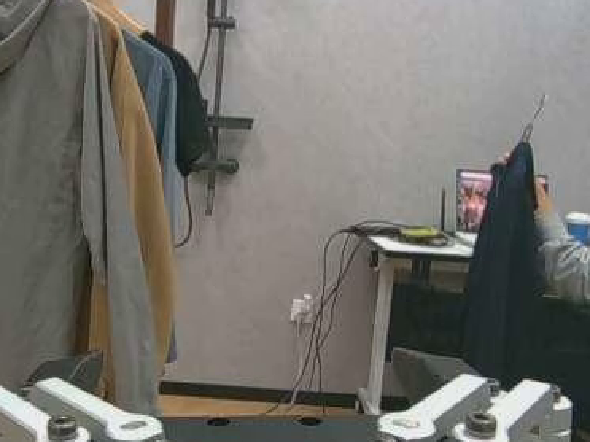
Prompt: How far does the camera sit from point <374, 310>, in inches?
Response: about 90.5 inches

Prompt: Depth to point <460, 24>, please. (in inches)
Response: about 88.8 inches

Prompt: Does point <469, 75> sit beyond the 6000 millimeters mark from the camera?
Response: no

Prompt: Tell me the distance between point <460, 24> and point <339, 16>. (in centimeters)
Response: about 45.6 centimeters

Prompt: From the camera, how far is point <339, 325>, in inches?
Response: about 90.3 inches

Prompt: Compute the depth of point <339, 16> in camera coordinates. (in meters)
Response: about 2.175 meters

